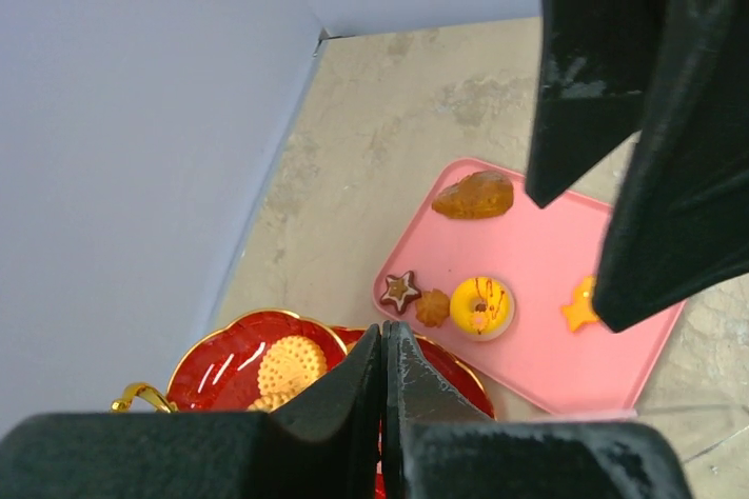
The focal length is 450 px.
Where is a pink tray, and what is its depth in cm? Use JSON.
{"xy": [582, 371], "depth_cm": 43.8}
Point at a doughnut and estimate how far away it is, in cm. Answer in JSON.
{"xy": [483, 300], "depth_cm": 48.7}
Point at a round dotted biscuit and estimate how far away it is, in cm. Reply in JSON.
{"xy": [293, 363], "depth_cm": 28.9}
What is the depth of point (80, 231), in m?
0.513
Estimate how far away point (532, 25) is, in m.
0.624
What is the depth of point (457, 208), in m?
0.543
